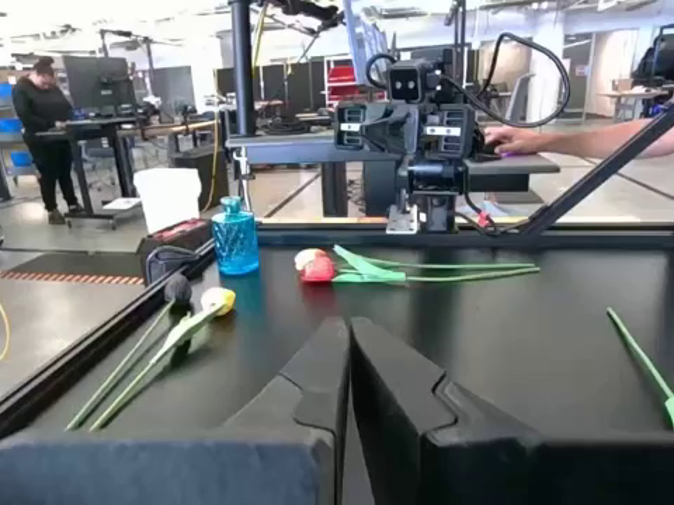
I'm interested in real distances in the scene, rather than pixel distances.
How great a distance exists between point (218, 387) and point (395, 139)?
1.145ft

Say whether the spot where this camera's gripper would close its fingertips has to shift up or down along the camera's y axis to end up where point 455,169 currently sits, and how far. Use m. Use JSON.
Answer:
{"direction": "up", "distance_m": 0.146}

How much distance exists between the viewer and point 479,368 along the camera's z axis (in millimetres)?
420

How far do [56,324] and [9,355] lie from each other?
31.3 centimetres

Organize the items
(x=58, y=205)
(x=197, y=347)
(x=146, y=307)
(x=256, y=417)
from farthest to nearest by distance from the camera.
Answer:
(x=58, y=205)
(x=146, y=307)
(x=197, y=347)
(x=256, y=417)

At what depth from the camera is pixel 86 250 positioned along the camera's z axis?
341.5cm

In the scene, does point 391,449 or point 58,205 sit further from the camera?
point 58,205

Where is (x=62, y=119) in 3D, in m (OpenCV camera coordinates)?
(-2.376, -1.149, 3.769)

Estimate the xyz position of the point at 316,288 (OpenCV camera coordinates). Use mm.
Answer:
(-28, 47, 603)

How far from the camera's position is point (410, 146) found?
562mm

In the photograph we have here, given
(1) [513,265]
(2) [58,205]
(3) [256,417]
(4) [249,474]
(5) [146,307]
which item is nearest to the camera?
(4) [249,474]

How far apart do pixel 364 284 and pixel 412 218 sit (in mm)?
258

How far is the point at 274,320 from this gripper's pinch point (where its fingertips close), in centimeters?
42.1

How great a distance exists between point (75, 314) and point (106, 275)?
55.4 centimetres

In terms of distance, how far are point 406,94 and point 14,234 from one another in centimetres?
445.2

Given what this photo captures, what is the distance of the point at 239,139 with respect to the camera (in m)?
1.138

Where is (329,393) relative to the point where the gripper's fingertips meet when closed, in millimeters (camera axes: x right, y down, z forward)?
(-4, 1, -42)

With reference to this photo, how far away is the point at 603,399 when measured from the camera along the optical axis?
0.372m

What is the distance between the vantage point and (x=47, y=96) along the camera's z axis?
12.023 ft

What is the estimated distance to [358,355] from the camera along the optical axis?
0.287 ft

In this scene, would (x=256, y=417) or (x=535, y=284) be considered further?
(x=535, y=284)

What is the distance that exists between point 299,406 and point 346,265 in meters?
0.605

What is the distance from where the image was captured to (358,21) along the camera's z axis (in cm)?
105.6

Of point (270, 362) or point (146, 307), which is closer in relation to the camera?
point (270, 362)

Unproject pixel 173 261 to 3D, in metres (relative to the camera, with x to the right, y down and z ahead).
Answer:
(-0.247, 0.014, 0.669)

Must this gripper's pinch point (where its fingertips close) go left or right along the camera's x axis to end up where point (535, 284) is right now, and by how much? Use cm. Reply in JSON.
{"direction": "right", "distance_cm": 24.9}

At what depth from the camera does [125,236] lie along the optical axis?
147.05 inches
